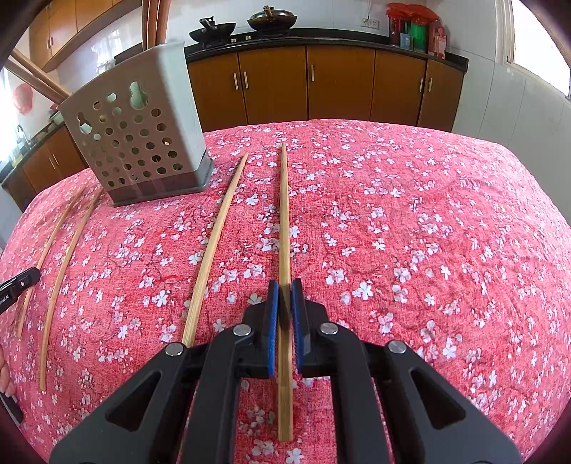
- nearest to cam (the point at <234, 271>|the point at <409, 188>): the point at <234, 271>
- Distance (the point at <409, 188>, the point at <234, 271>): 177 millimeters
- the point at <307, 342> range from camera: 73 millimeters
- the point at <407, 70> depth estimate: 956 millimeters
- the point at <231, 58> depth from viewpoint: 929 millimeters
- the point at <202, 225> depth value: 170 millimeters
